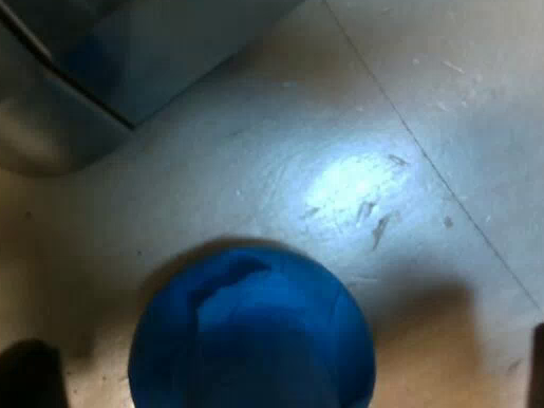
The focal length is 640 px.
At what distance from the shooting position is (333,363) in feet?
0.409

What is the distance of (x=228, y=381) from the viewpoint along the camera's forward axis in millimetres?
93

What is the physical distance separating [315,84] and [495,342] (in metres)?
0.072

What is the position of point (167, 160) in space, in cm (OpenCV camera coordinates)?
(-2.2, -0.9, 13.5)

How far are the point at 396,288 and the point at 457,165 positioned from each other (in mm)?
30

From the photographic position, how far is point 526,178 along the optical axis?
0.143m

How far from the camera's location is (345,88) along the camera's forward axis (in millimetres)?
137

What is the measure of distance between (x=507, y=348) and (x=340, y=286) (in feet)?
0.151

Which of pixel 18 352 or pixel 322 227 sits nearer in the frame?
pixel 18 352

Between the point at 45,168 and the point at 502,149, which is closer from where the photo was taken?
the point at 45,168

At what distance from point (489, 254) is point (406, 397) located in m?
0.038

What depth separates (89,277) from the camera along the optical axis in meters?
0.136

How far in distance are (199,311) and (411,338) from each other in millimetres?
54

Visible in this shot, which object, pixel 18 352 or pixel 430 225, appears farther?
pixel 430 225

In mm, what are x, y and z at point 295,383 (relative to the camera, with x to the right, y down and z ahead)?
(3, 26, 92)

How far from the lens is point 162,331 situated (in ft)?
0.406

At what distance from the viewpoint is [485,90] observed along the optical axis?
0.461 feet

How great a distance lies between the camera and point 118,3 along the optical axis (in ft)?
0.272

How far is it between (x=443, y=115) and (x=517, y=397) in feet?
0.224

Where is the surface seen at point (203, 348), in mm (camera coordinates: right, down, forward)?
(-12, 25, 109)

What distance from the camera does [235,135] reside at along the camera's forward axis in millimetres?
136
